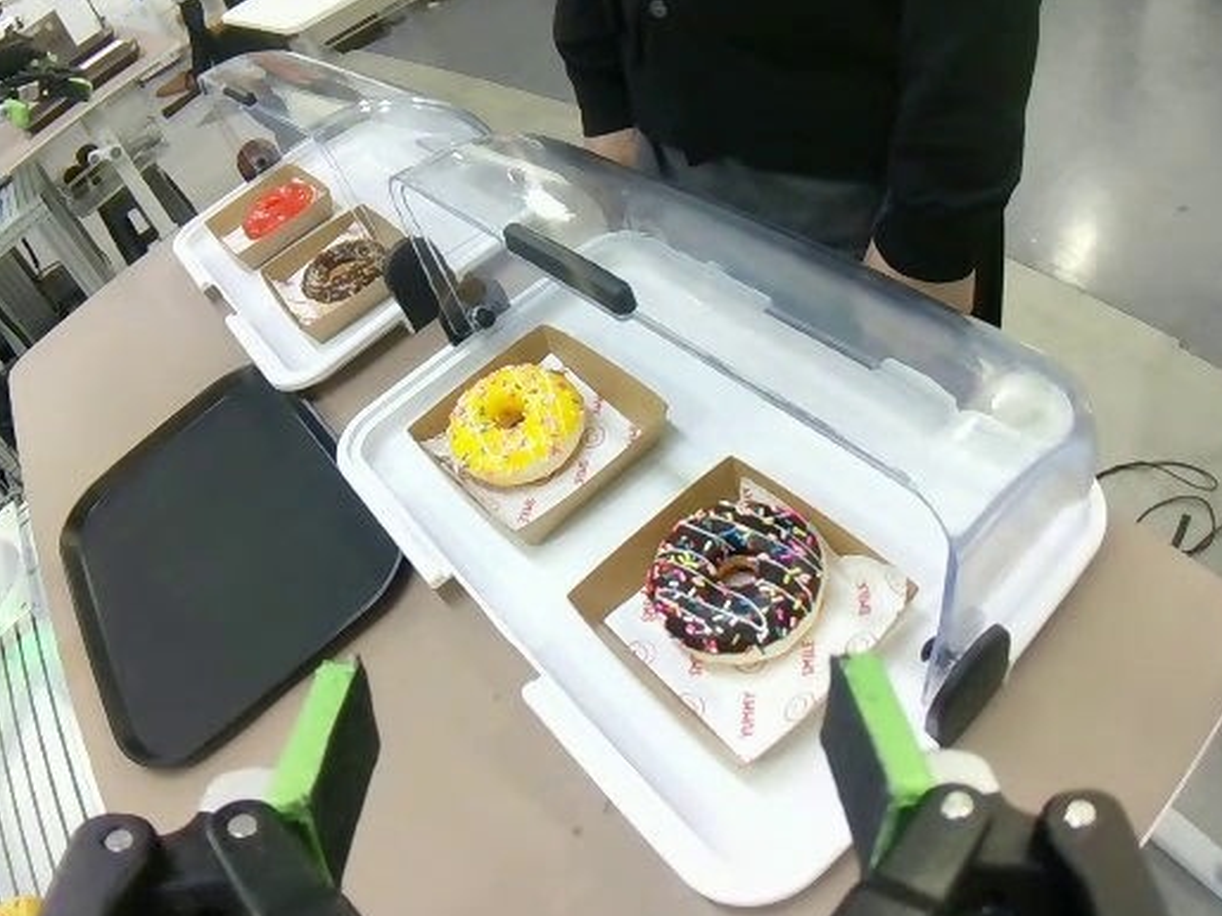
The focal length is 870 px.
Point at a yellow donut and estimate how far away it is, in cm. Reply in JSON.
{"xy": [520, 423], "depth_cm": 56.3}
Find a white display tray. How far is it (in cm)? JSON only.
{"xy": [758, 831], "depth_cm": 36.6}
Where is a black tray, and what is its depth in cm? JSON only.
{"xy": [224, 554], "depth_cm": 66.7}
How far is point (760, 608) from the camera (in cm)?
41.1
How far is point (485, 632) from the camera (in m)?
0.520
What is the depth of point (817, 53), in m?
0.518
